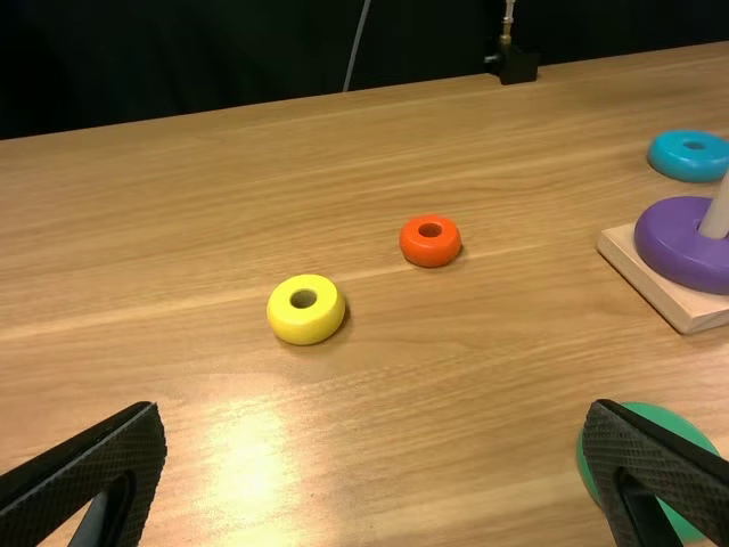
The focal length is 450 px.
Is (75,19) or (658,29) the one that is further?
(658,29)

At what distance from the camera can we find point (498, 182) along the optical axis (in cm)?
39.2

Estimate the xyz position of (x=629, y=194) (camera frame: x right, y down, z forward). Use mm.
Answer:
(215, -64, 365)

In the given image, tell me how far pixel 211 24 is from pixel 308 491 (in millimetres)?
672

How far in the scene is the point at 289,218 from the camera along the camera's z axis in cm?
37.6

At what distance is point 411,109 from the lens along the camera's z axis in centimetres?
52.2

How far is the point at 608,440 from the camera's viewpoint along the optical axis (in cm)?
7.3

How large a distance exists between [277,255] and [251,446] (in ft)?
0.499

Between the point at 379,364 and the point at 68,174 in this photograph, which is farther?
the point at 68,174

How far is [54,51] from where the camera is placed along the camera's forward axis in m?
0.651

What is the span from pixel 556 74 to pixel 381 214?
373mm

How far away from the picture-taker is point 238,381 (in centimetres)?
25.8

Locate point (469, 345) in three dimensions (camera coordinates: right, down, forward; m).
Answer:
(0.060, 0.044, 0.264)

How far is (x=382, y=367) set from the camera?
0.845 ft

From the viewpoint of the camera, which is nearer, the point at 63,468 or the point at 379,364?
the point at 63,468

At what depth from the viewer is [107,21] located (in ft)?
2.074

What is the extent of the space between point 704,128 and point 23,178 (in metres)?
0.702
